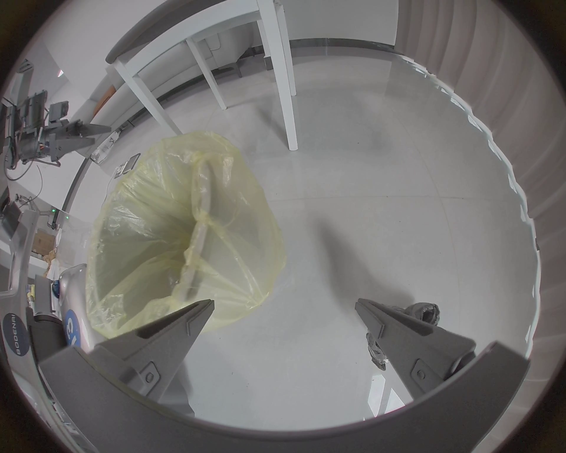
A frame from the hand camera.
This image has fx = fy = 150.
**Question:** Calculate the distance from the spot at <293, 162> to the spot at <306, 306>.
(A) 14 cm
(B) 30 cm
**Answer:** (B)

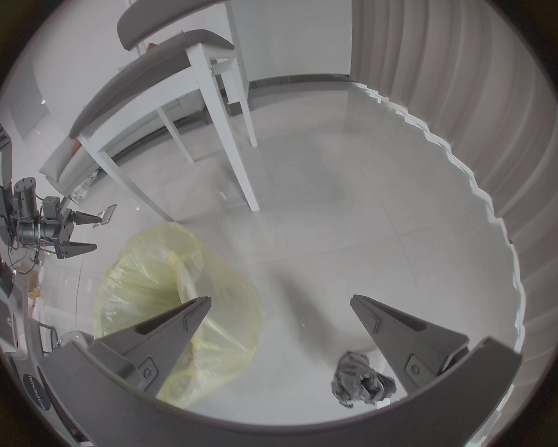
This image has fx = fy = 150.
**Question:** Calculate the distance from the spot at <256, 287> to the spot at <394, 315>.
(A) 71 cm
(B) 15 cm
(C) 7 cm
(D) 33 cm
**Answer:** (D)

